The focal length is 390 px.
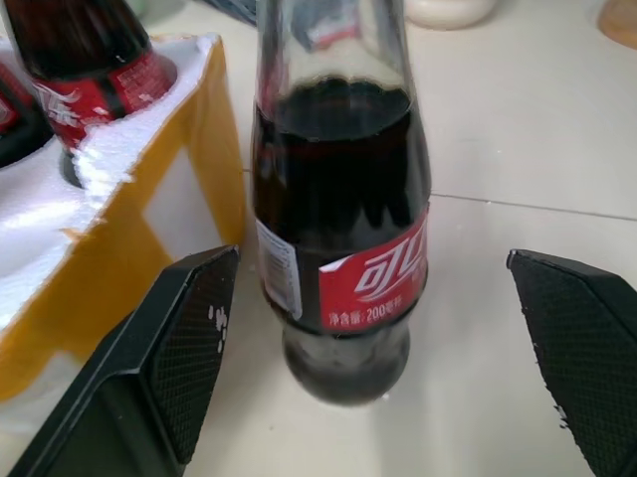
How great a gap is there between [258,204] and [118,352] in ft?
0.195

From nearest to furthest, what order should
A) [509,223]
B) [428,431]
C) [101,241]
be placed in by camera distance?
[101,241] → [428,431] → [509,223]

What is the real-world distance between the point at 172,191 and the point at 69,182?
0.205 ft

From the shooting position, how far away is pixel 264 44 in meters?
0.091

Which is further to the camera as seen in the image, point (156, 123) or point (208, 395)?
point (156, 123)

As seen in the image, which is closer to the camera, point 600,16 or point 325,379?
point 325,379

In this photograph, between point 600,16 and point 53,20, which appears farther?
point 600,16

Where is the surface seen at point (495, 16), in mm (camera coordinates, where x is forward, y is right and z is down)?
(423, 197, -241)

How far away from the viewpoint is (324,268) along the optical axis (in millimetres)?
106

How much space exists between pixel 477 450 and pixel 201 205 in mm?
155

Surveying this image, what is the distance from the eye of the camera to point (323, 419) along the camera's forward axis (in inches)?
6.81

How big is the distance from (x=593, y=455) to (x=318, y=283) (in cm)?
6.9

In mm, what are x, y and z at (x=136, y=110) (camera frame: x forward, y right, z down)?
(153, -69, -50)

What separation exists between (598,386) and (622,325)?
12 mm

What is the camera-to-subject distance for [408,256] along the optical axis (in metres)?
0.114

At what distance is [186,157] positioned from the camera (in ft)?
0.513

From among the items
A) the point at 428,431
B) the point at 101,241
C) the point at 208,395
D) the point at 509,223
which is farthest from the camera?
the point at 509,223

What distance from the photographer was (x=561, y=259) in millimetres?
88

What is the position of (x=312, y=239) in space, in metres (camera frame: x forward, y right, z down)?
(0.102, -0.001, 0.001)

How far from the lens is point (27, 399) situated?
105 millimetres

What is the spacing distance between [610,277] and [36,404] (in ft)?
0.473

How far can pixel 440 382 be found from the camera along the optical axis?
17.9 cm

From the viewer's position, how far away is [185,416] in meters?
0.068
